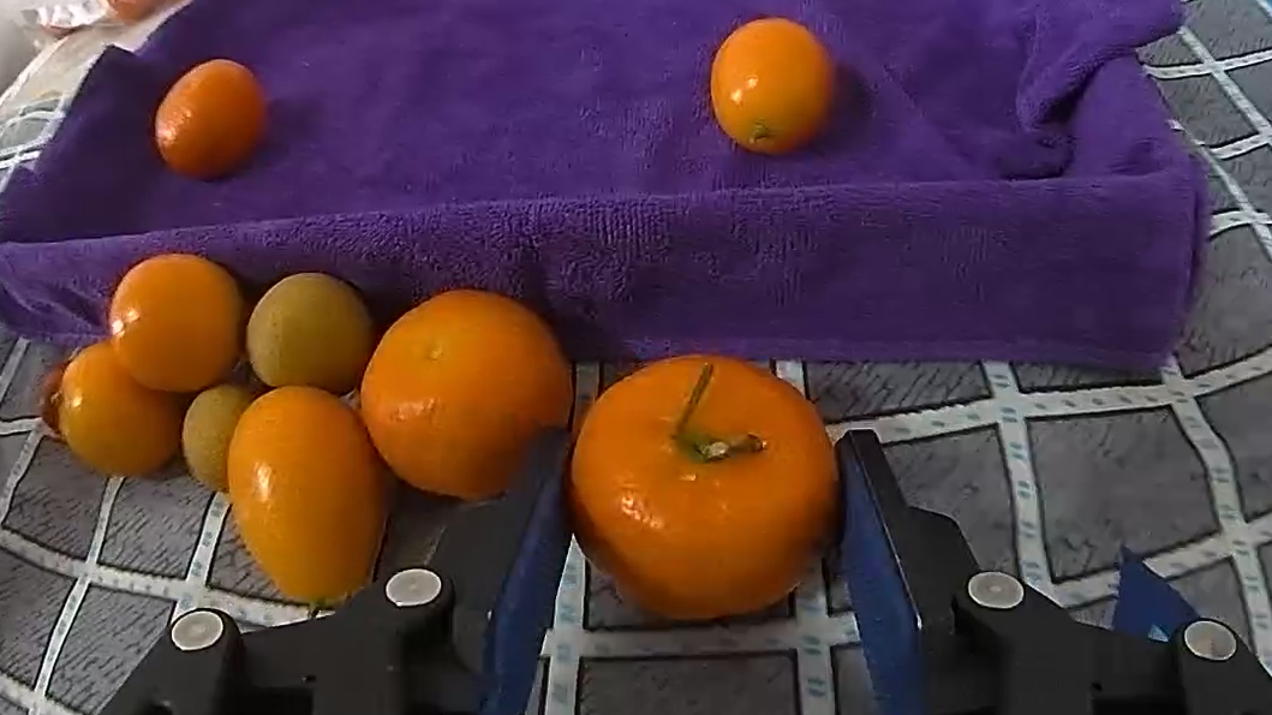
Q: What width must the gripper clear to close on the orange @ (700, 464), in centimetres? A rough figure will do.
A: roughly 4 cm
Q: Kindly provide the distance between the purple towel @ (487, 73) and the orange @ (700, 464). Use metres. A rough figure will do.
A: I'd say 0.17 m.
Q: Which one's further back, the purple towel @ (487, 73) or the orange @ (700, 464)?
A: The purple towel lies farther out.
